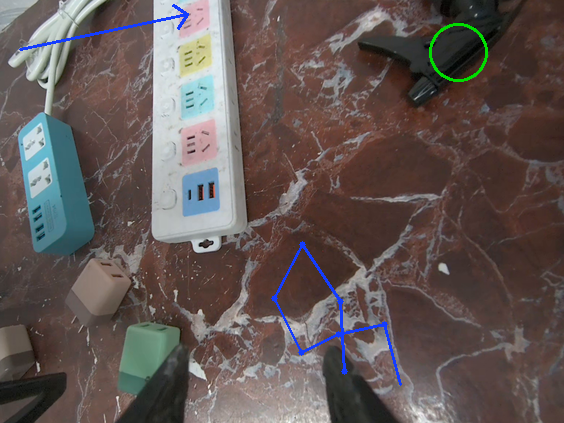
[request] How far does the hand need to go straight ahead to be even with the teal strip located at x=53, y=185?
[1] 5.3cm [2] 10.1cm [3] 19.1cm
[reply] [3]
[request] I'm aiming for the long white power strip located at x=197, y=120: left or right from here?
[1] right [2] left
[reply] [2]
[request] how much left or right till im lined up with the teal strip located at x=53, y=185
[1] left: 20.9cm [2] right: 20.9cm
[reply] [1]
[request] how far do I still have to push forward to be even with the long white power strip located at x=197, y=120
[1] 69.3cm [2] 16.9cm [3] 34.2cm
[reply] [2]
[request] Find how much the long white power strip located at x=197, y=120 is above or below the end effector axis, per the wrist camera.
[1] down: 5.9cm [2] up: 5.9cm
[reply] [2]
